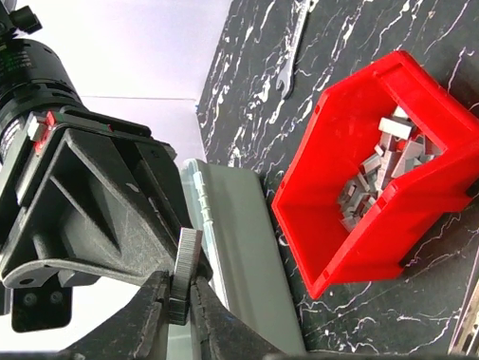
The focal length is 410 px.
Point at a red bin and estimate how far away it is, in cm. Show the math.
Position in the image: (341, 256)
Endpoints: (293, 253), (448, 93)
Size in pixels = √((448 - 293)² + (253 - 93)²) = 223 px
True size ≈ 18.1 cm
Distance = focal length · true size / size in pixels = 410 · 18.1 / 223 = 33.3 cm
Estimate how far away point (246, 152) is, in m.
0.699
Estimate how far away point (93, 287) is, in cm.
71.5
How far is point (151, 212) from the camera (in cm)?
16.1
